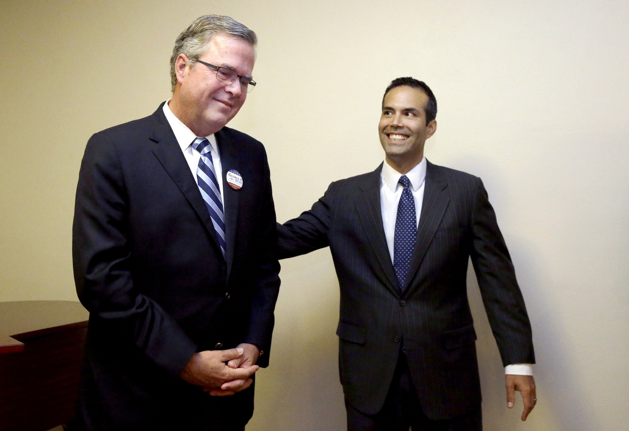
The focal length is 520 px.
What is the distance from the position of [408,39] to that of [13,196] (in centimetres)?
283

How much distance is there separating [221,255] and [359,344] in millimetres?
770

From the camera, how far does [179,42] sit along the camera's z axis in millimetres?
1607

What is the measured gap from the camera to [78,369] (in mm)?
2090

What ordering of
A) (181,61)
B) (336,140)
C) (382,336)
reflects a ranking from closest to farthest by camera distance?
(181,61), (382,336), (336,140)

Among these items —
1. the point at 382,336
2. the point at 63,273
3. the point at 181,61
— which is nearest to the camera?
the point at 181,61

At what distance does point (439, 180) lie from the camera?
215cm

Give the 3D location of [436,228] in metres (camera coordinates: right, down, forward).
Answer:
(0.48, 0.05, 2.04)

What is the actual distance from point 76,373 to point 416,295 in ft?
4.56

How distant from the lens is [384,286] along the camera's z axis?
2.02 m

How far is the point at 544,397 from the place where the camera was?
257cm

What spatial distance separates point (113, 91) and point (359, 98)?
1.65 m

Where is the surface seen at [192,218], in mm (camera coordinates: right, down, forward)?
(-352, 9, 1487)

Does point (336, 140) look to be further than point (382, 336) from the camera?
Yes

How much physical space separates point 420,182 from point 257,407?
171cm

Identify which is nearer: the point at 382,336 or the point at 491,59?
the point at 382,336

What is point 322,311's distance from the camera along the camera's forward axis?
2.96 m

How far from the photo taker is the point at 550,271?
8.47 feet

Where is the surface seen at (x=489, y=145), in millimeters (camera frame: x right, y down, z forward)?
(903, -361, 2672)

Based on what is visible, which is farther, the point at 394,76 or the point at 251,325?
the point at 394,76

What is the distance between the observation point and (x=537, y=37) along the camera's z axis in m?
2.58

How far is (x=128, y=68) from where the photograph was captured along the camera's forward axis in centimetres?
336

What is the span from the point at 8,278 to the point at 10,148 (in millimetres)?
904
